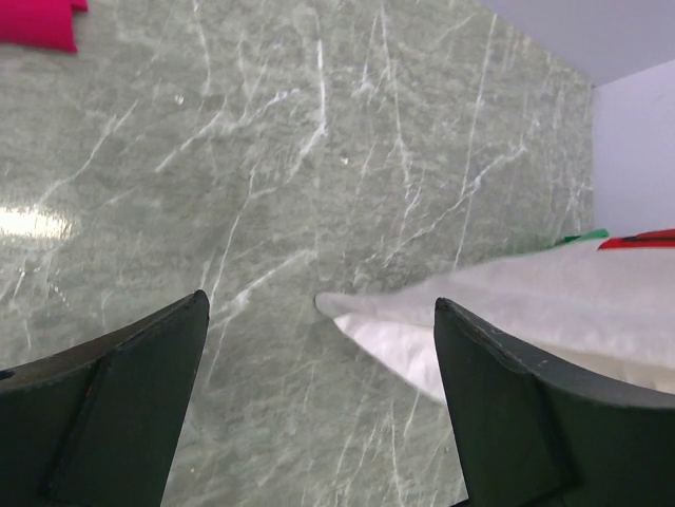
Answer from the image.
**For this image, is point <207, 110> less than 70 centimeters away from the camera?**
Yes.

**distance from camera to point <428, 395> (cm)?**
51.6 centimeters.

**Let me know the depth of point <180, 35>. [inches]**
13.8 inches.

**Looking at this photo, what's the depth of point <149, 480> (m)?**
0.105 meters.

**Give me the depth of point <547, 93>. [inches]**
28.0 inches.

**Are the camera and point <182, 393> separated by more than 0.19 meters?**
No.

